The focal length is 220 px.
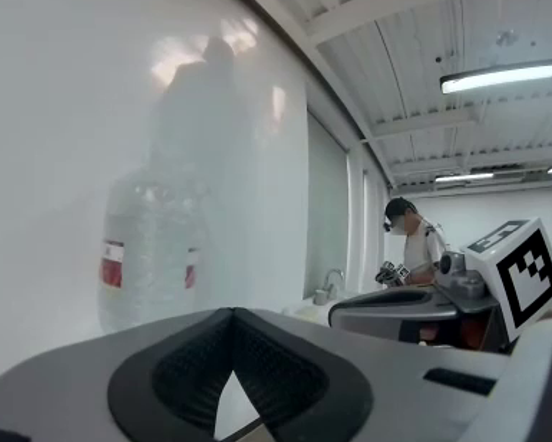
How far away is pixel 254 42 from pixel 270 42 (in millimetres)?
234

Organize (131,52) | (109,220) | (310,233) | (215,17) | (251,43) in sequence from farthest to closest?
(310,233) → (251,43) → (215,17) → (131,52) → (109,220)

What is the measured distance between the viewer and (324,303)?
5.074 feet

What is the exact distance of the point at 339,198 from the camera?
2.62 metres

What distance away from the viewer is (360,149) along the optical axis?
3.16m

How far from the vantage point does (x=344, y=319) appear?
0.18 metres

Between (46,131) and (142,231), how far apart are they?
430 mm

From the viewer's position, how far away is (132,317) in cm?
38.2

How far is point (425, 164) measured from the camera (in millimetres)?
4219

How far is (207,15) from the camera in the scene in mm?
822

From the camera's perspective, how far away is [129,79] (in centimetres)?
54.5

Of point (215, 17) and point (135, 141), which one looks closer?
point (135, 141)

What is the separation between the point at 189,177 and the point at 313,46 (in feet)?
5.51

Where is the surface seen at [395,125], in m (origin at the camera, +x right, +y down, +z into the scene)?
(1.729, -1.305, 2.829)

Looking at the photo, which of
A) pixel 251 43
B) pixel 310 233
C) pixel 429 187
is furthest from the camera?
pixel 429 187

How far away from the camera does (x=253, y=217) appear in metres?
1.06

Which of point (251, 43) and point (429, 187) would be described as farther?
point (429, 187)

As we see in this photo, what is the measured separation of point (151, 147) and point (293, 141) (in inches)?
39.76

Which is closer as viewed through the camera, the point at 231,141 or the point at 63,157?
the point at 63,157

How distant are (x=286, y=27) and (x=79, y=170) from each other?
65.07 inches

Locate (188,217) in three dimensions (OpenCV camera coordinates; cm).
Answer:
(-20.9, -0.7, 49.2)

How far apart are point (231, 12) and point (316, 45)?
0.76 m

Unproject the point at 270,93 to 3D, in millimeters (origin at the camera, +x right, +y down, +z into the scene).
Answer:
(-12, -795, 1241)
